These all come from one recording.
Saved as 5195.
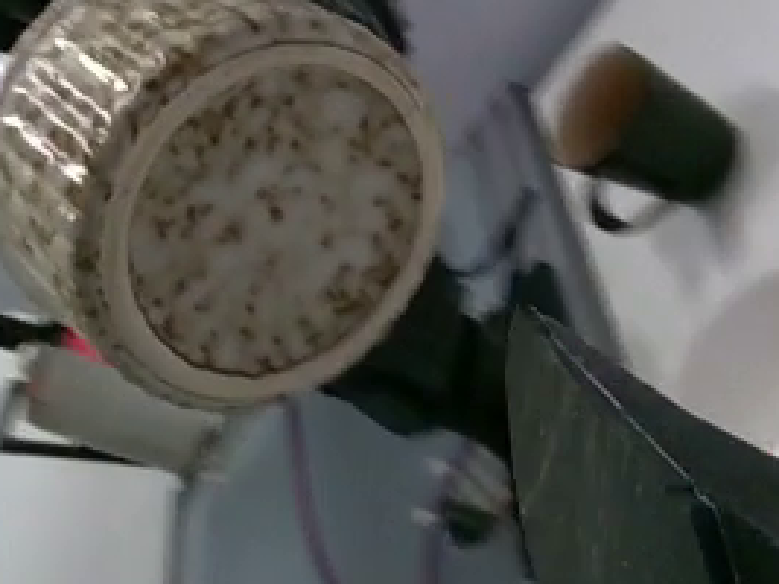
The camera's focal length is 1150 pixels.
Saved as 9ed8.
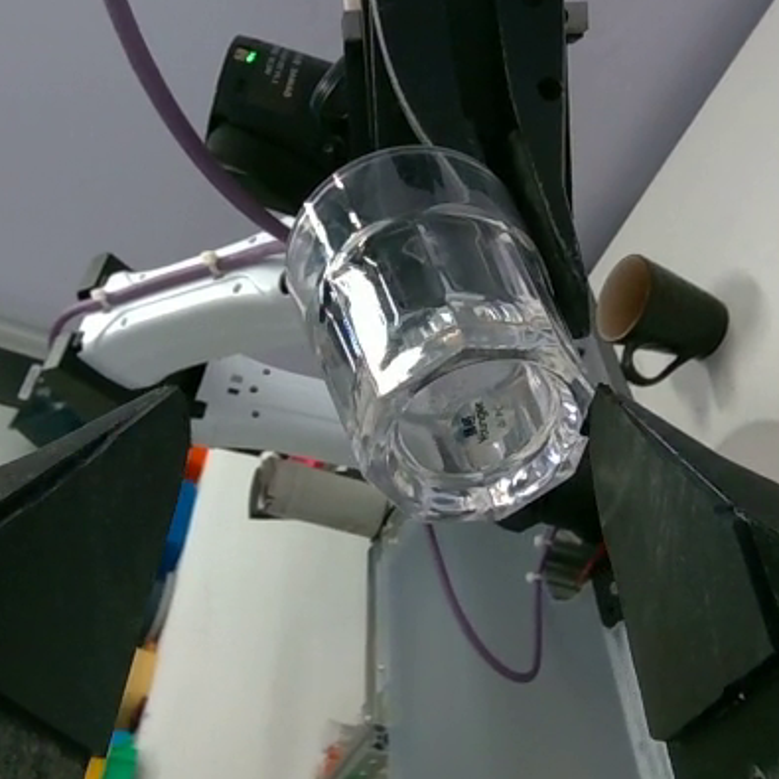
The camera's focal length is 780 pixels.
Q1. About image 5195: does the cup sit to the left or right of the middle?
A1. left

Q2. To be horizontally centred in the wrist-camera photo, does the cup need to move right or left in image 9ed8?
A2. left

